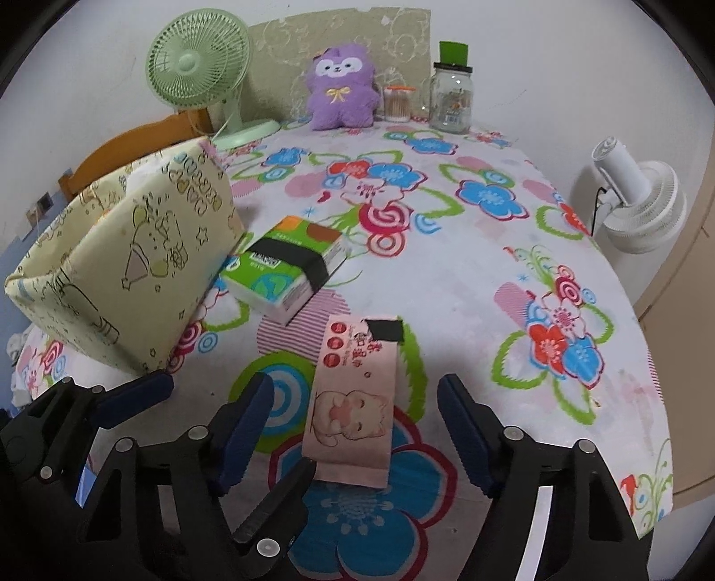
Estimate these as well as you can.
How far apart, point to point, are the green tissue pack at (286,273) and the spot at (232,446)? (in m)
~0.107 m
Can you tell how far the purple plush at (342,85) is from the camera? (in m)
~0.389 m
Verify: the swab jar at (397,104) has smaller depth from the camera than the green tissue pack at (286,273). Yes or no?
no
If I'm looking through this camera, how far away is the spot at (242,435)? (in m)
~0.080 m
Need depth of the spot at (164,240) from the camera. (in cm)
~13.4 cm
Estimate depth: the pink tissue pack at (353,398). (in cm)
~12.5 cm
